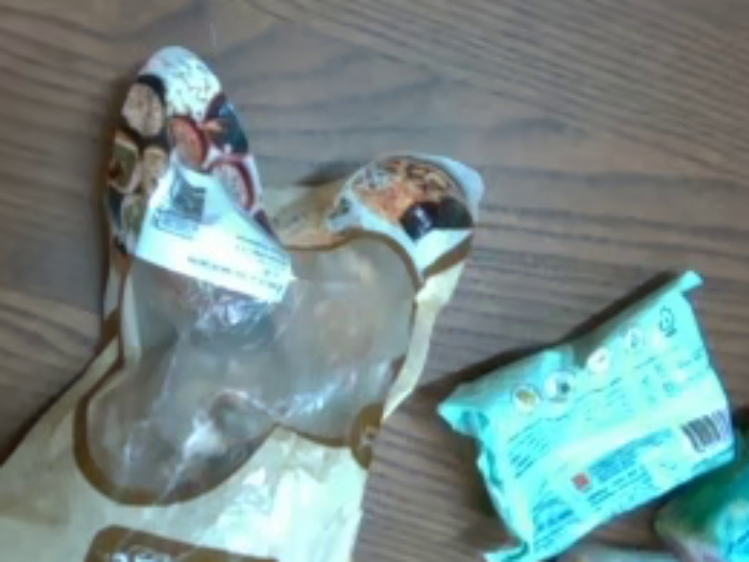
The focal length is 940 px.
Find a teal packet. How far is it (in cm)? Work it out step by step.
Location: (597, 416)
Endpoints: (557, 347), (638, 506)
Apparent span = √((638 − 557)² + (506 − 347)²) = 178 px
Physical span ≈ 6.9 cm
Depth = focal length × physical span / apparent span = 940 × 6.9 / 178 = 36.4 cm
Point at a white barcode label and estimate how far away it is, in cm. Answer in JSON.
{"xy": [707, 430], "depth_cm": 36.2}
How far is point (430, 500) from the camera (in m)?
0.371
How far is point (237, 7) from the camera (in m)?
0.343
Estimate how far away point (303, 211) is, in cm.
32.8
